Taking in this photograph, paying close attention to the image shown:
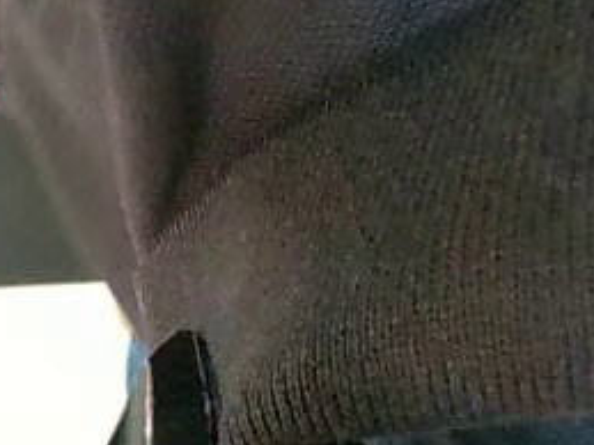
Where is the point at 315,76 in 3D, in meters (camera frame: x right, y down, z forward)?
(0.001, -0.013, 0.087)

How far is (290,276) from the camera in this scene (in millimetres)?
81

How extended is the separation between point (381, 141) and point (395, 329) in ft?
0.053

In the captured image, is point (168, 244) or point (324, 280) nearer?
point (324, 280)

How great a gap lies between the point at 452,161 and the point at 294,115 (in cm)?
2.3

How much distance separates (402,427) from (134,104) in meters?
0.049

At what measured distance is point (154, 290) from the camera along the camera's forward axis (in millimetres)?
114

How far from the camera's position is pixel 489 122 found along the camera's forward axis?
71 millimetres

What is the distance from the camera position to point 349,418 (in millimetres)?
74

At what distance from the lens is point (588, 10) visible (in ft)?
0.233

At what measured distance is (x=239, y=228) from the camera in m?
0.095

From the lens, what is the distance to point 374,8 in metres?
0.081

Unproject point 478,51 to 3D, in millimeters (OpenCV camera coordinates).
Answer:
(14, -13, 75)

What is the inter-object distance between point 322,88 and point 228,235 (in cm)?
2.0

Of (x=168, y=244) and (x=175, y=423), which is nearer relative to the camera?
(x=175, y=423)

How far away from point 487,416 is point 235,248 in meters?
0.034

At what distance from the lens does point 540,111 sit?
0.069m

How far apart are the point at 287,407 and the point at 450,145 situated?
0.024 metres

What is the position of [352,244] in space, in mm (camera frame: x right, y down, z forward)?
(4, 2, 76)

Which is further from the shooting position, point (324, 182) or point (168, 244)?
point (168, 244)

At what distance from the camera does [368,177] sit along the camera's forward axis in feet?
0.254
